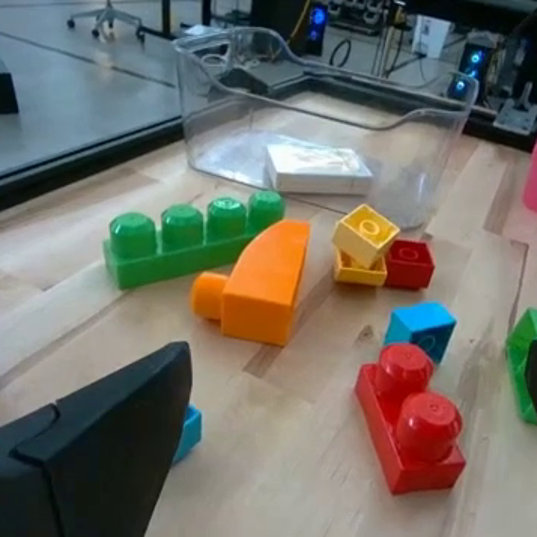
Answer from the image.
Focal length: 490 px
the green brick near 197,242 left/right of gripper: left
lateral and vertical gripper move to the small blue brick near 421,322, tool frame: right by 4.4 centimetres, down by 5.9 centimetres
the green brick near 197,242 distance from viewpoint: 31.8 centimetres
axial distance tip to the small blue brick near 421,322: 14.4 centimetres
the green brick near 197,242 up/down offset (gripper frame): down by 3.3 centimetres
